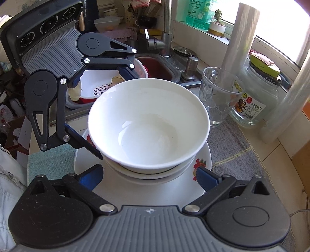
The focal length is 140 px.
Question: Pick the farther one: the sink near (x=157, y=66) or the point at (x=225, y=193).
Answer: The sink near (x=157, y=66).

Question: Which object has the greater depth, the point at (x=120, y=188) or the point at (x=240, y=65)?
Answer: The point at (x=240, y=65).

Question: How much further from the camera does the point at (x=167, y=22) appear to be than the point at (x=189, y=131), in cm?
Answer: 22.9 centimetres.

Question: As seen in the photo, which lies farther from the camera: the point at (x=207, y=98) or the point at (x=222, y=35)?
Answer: The point at (x=222, y=35).

